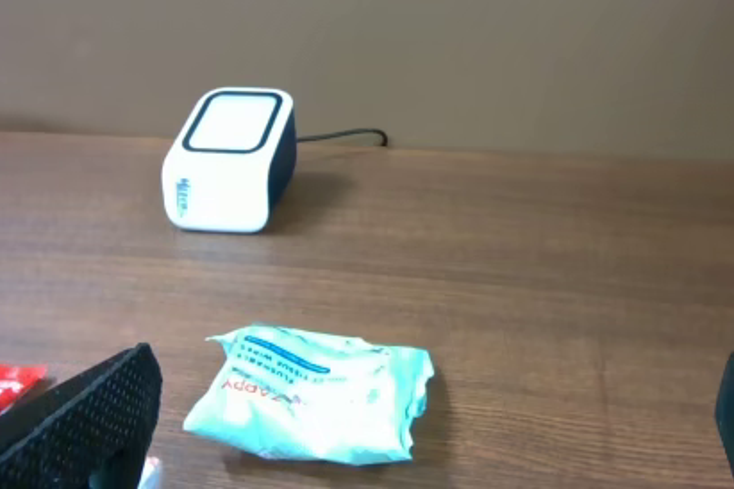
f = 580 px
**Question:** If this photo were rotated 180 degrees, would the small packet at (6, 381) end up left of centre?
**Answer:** no

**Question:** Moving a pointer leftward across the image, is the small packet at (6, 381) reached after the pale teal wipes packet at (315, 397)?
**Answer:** yes

